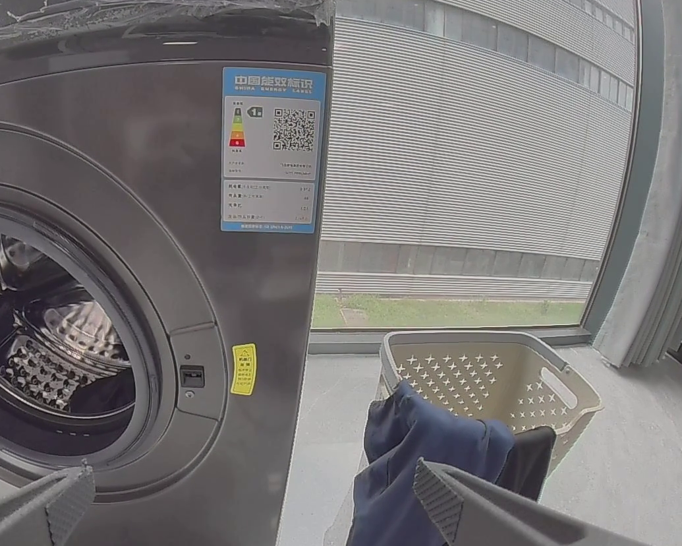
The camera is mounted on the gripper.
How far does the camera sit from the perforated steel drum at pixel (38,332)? about 477mm
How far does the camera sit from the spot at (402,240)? about 1163mm
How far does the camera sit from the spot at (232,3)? about 169mm
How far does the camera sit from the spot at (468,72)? about 1018mm
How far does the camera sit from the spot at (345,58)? about 909mm
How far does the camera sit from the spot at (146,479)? about 309mm
